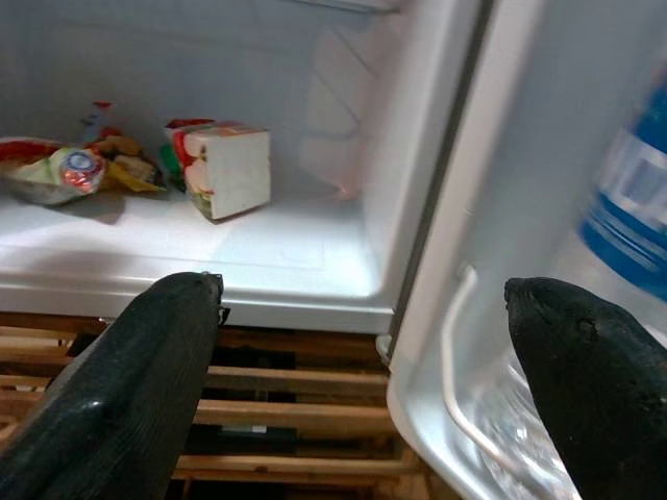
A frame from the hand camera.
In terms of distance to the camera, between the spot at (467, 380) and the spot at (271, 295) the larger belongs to the spot at (271, 295).
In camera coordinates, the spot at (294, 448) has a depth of 0.429 m.
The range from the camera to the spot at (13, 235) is 0.318 m.
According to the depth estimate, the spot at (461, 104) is 0.227 m from the camera.
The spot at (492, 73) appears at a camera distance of 0.156 m.
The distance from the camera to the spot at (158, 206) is 0.380 m.
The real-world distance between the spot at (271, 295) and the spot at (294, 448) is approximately 0.210 m.
